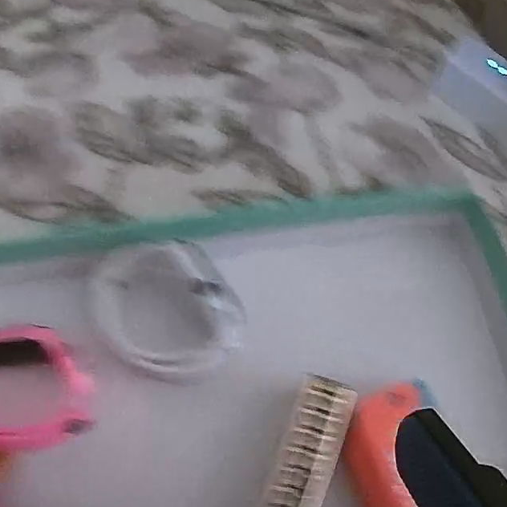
Working left-to-right across the frame, which of the gold bar and the white watch at x=166, y=318 gets handled last, the white watch at x=166, y=318 or the gold bar?
the gold bar

Would turning the camera left reduce the error in centring the white watch at x=166, y=318?
yes

Pushing the pink watch at x=18, y=382 over toward the gold bar: right or left, camera view?
right

If fog creeps into the image from the top edge, which of the gold bar or the white watch at x=166, y=318 is swallowed first?
the white watch

